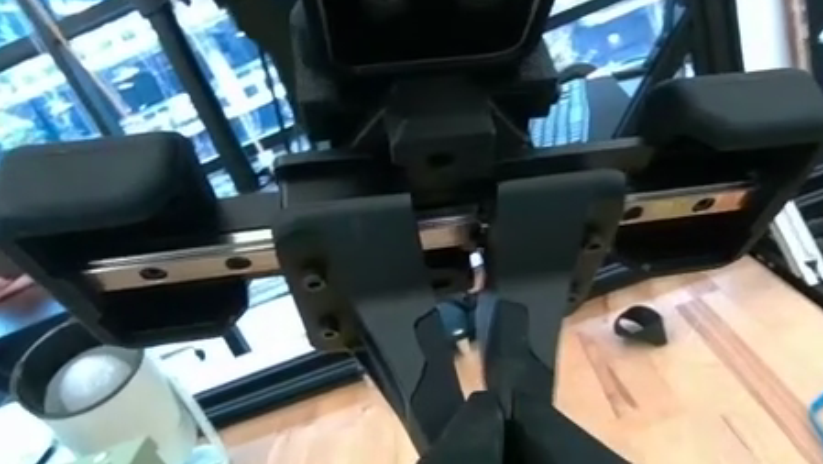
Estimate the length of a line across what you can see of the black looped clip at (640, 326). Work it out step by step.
True size ≈ 4.6 cm
Edges: (614, 326), (664, 326)
Size in pixels = 664 - 614 = 50 px
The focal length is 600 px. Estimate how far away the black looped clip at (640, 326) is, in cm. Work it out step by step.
Depth = focal length · true size / size in pixels = 600 · 4.6 / 50 = 55.2 cm
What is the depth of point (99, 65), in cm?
286.5
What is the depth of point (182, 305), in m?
0.163
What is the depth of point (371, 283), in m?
0.126
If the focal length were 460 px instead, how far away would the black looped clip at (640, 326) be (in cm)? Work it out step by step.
Depth = focal length · true size / size in pixels = 460 · 4.6 / 50 = 42.3 cm
